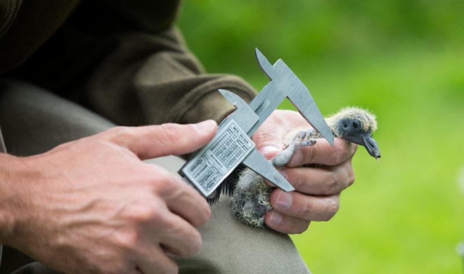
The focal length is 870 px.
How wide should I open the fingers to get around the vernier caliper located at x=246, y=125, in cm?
~7.5 cm.

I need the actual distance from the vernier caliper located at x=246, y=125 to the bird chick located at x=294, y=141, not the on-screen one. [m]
~0.048 m.

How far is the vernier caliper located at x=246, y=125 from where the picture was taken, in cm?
~52.8 cm.

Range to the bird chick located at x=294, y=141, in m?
~0.562 m.

